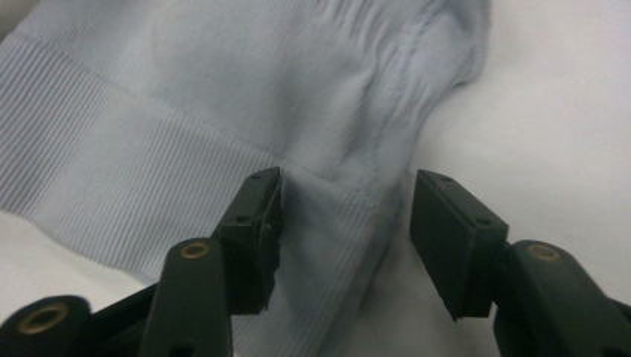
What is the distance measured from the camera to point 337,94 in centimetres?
11.5

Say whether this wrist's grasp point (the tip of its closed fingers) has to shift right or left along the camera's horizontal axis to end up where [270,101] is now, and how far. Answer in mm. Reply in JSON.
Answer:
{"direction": "left", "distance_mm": 25}

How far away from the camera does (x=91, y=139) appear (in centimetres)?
11.9

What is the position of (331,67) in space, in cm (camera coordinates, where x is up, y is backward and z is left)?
(4.1, -11.8, -0.6)

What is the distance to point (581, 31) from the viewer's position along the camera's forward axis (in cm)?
15.5

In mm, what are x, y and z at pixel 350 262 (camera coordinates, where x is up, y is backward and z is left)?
(-25, -99, -11)

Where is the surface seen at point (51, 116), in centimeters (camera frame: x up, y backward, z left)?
(2.4, -12.2, 10.0)

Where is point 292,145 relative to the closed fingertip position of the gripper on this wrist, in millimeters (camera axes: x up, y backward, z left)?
(21, -5, 17)

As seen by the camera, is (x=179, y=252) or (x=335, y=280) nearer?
(x=179, y=252)

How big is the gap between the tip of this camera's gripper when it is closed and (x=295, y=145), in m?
0.03

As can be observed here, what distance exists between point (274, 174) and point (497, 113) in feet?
0.36

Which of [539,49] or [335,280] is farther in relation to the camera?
[539,49]

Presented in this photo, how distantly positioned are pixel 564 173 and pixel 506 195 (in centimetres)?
2.6

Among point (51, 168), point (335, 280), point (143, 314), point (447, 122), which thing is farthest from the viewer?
point (447, 122)

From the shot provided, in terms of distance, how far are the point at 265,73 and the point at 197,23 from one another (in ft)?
0.11

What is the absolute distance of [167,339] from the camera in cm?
4.7

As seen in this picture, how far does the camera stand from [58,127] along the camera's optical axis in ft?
0.40

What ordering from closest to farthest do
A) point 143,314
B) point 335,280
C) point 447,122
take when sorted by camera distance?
point 143,314
point 335,280
point 447,122

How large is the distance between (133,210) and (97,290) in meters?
0.05

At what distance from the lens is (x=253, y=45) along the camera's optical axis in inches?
4.58

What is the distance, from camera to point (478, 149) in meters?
0.14

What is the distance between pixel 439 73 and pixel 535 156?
5.7cm

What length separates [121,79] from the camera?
125mm

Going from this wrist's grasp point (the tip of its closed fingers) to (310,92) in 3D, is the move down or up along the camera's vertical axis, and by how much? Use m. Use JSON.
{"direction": "up", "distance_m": 0.039}

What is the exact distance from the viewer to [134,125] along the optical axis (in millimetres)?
117

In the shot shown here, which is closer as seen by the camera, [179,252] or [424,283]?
[179,252]
